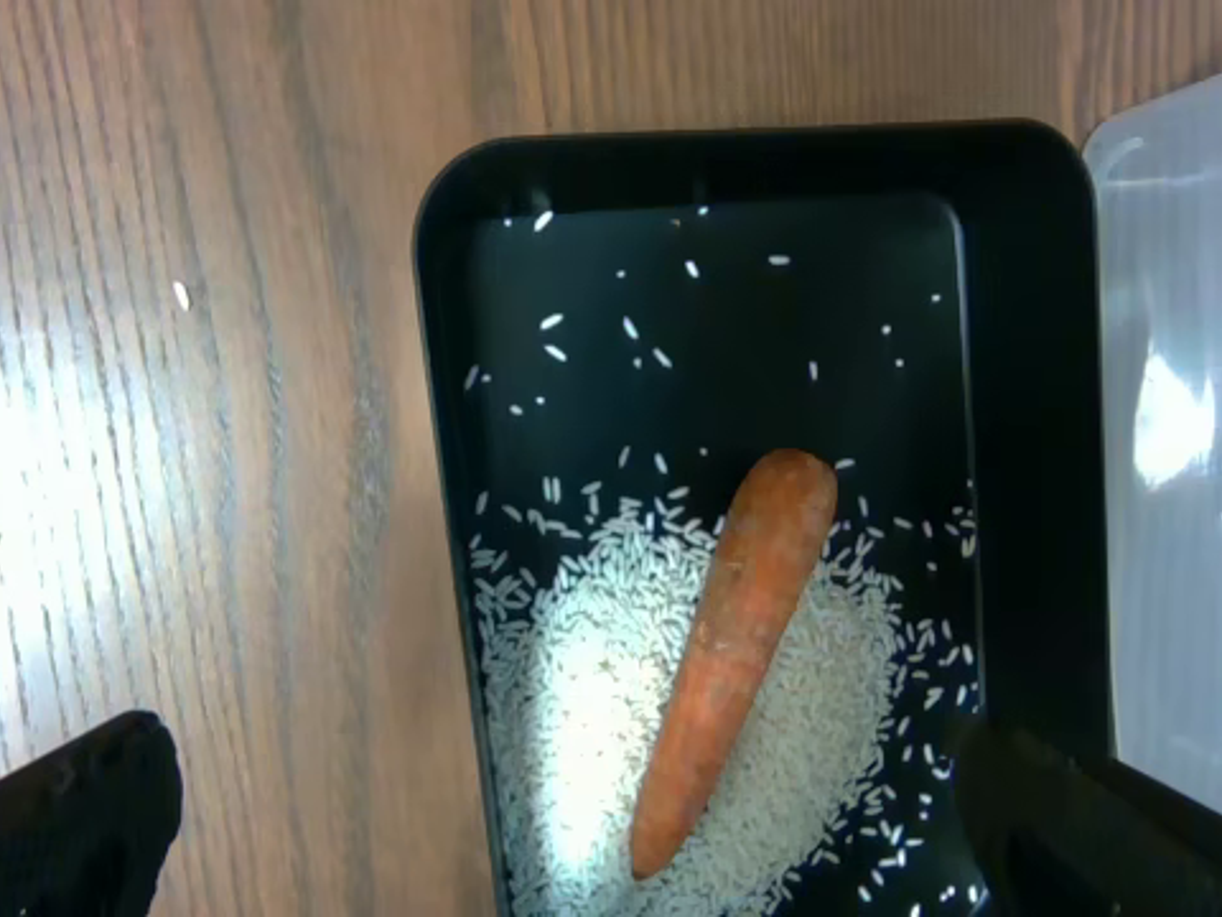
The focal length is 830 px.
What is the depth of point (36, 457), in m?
0.205
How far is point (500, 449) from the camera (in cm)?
22.8
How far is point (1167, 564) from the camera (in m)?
0.273
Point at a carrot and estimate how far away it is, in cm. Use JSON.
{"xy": [782, 513], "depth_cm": 22.2}
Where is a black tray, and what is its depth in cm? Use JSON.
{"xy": [927, 220], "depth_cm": 25.6}
